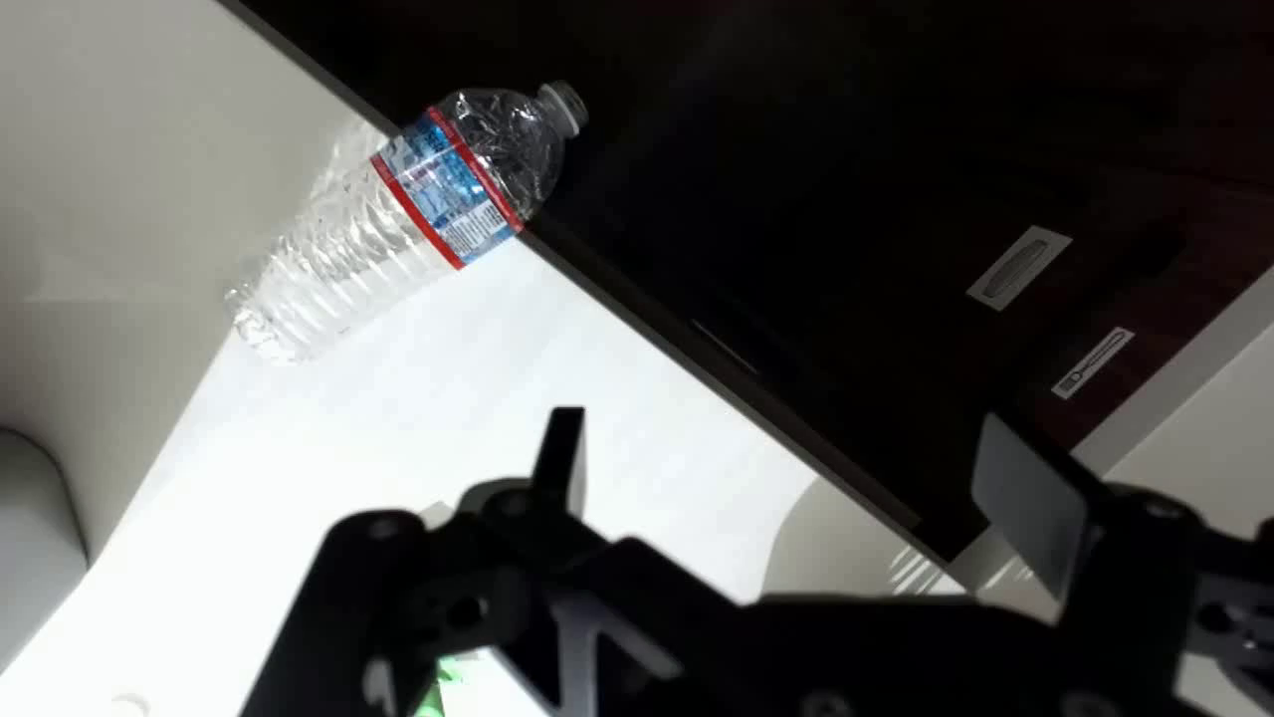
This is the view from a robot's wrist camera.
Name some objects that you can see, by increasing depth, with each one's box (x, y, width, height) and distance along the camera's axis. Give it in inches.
1. clear plastic water bottle: [226, 82, 361, 282]; 13.3 in
2. white cylindrical object: [0, 429, 88, 241]; 15.7 in
3. dark wooden cabinet: [227, 0, 1047, 558]; 41.3 in

